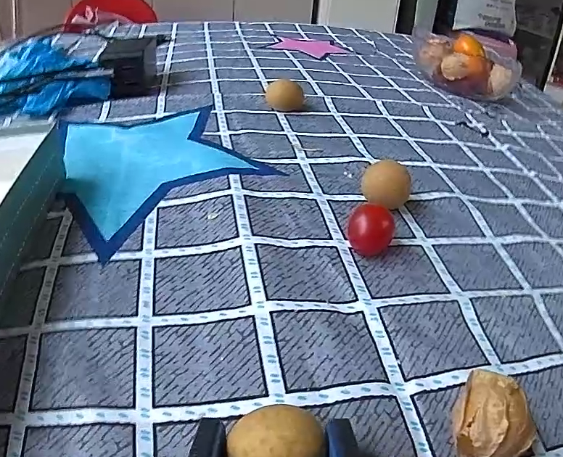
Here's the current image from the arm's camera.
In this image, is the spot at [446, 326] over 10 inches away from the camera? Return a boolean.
false

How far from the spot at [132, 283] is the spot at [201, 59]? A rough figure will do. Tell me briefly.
Approximately 13 inches.

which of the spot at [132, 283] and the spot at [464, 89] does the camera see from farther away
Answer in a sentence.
The spot at [464, 89] is deeper.

